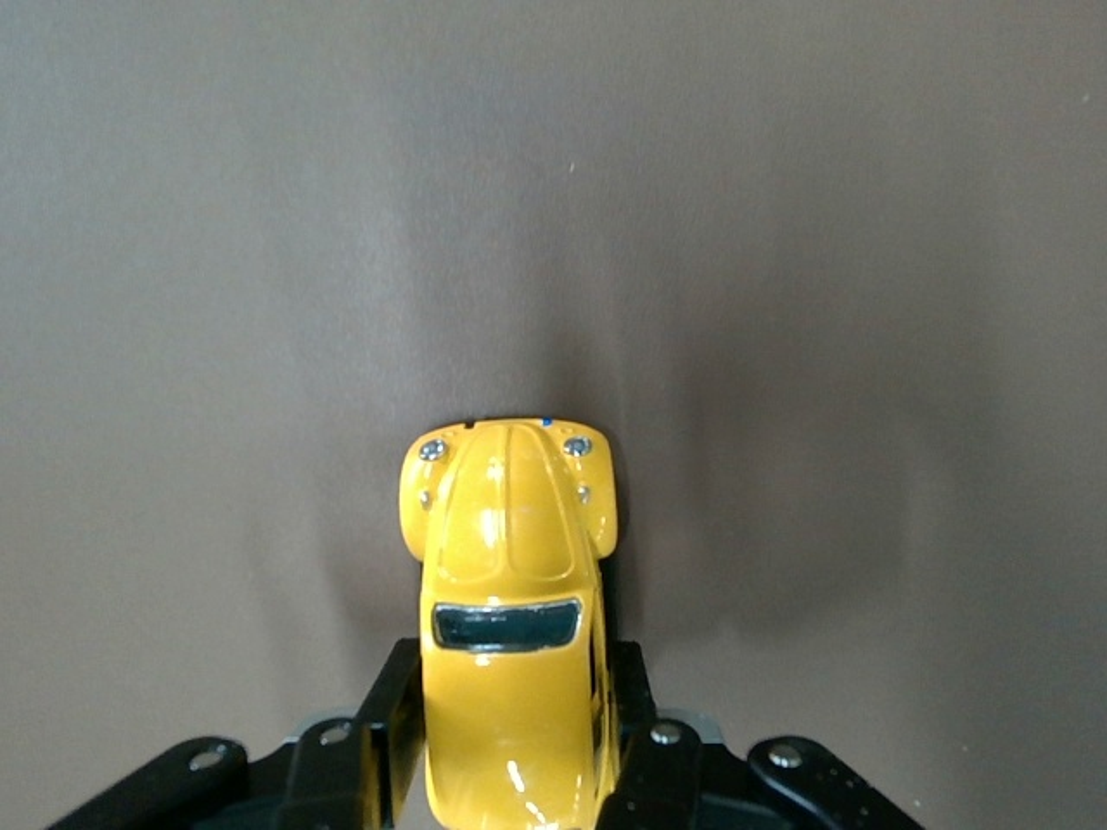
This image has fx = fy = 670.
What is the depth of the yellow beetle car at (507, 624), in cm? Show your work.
Physical size ≈ 3.7 cm
Edge pixels: (421, 625), (603, 623)
Size in the image = √((603 - 421)² + (625 - 623)²) = 182 px
Depth = focal length × physical size / size in the image = 670 × 3.7 / 182 = 13.6 cm
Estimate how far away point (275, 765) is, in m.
0.117
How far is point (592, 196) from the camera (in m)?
0.147
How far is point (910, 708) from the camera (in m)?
0.163
